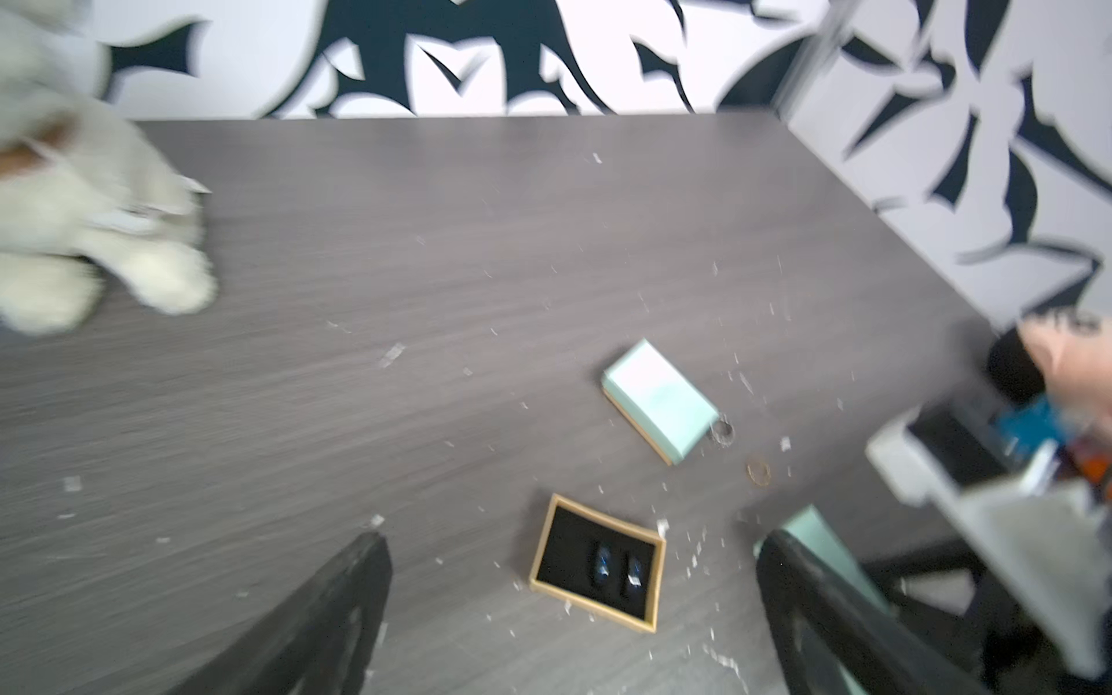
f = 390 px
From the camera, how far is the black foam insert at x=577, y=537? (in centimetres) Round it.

25 cm

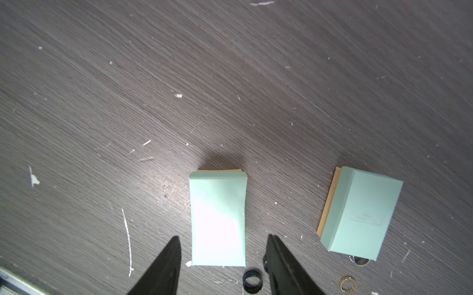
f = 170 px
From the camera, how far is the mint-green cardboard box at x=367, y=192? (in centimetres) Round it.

16 cm

